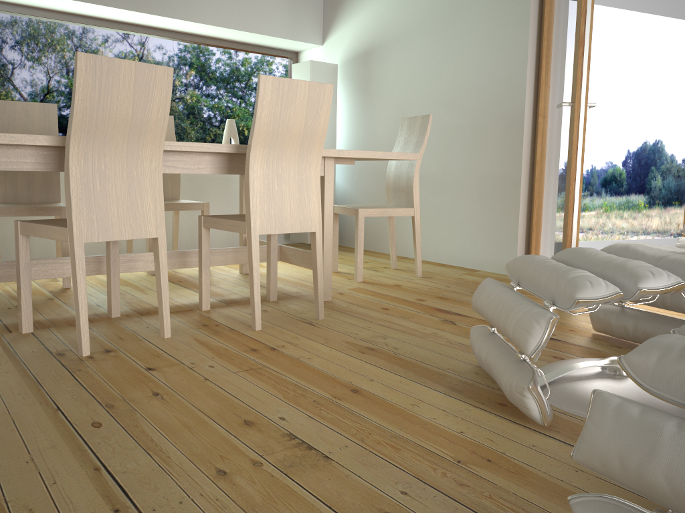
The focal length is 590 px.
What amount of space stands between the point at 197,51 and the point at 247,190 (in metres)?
3.16

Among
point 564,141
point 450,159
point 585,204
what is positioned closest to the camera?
point 564,141

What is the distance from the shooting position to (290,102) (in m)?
2.38

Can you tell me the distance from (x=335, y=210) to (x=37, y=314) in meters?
1.83

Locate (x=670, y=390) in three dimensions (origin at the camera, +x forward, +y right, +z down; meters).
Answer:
(0.93, 0.51, 0.24)

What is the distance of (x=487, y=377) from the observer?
1.91 meters

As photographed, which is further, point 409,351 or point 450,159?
point 450,159

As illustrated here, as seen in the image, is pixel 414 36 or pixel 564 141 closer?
pixel 564 141

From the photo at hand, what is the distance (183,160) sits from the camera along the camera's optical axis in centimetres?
250

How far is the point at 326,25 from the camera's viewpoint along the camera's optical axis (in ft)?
17.4

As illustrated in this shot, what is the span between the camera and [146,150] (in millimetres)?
2191

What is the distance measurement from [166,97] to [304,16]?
338cm

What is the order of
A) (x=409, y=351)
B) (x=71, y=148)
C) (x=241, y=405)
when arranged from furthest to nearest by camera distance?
1. (x=409, y=351)
2. (x=71, y=148)
3. (x=241, y=405)

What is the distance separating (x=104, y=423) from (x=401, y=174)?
264 cm

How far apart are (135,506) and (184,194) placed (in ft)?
12.3

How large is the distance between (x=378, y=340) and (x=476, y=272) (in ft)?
6.02

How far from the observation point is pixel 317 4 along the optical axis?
5281 mm

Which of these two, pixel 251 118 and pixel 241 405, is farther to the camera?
pixel 251 118

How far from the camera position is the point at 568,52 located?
121 inches

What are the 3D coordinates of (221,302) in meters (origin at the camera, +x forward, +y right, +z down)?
(2.90, -0.59, 0.31)

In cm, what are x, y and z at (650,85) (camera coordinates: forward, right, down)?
(2119, 1101, -550)

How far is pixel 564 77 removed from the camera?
3148mm

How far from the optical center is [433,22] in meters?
4.30
